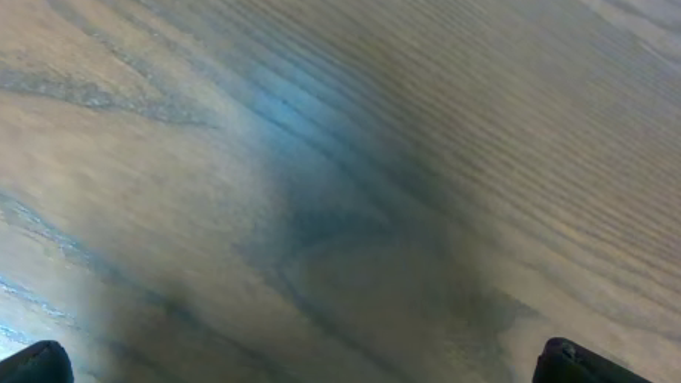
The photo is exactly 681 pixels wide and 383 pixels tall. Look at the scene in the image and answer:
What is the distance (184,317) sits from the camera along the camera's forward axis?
15.5 centimetres

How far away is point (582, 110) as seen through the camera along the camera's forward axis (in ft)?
0.849

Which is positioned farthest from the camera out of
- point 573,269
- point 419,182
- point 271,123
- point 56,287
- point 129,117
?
point 573,269

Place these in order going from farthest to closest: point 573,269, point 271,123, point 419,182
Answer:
point 573,269 > point 419,182 > point 271,123

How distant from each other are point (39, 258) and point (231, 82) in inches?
3.60

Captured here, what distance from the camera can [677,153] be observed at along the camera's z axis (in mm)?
282

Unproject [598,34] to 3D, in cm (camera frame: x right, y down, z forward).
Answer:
(14.2, -8.7, 28.0)

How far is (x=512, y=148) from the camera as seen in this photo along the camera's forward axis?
0.233m

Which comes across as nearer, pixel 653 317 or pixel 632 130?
pixel 653 317

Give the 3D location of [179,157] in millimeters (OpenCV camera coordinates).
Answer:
(-57, -12, 167)

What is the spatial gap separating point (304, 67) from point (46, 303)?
0.128m

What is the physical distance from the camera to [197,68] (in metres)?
0.178

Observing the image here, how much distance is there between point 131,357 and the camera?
0.145 m

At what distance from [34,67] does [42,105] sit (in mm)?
14

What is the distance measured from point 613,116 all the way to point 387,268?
6.45 inches

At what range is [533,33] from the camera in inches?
10.18

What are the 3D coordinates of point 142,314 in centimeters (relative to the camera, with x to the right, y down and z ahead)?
(-6.4, 4.0, 15.0)

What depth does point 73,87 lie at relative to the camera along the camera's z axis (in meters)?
0.157

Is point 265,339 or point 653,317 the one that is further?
point 653,317

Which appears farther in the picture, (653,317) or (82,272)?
(653,317)

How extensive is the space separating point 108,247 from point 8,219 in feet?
0.102

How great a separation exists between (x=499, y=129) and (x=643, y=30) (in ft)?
0.453

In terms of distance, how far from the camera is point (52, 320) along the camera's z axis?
139mm
